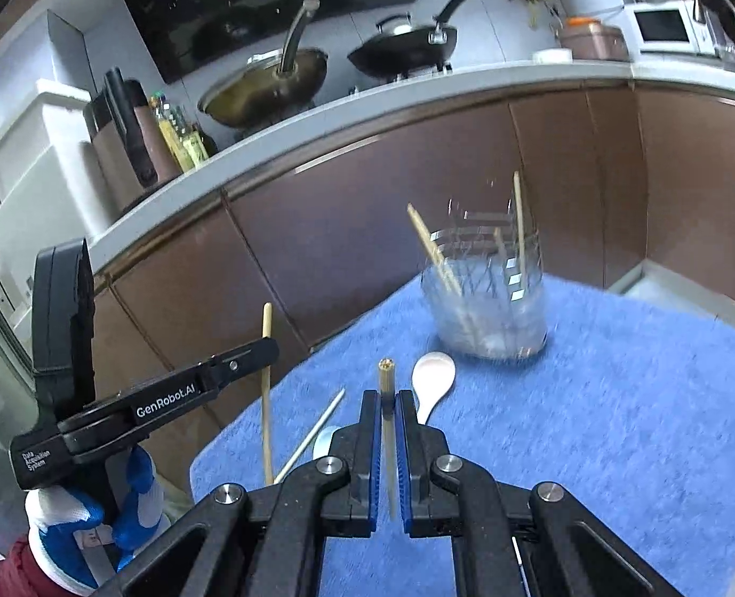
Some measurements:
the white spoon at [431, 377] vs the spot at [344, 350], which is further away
It would be the spot at [344, 350].
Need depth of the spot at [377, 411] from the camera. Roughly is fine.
11 centimetres from the camera.
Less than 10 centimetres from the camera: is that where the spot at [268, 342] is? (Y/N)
N
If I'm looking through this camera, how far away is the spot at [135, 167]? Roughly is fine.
The spot at [135, 167] sits about 43 centimetres away.
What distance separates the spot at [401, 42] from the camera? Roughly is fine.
It's 63 centimetres away.
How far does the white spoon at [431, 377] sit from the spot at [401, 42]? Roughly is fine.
Approximately 78 centimetres.
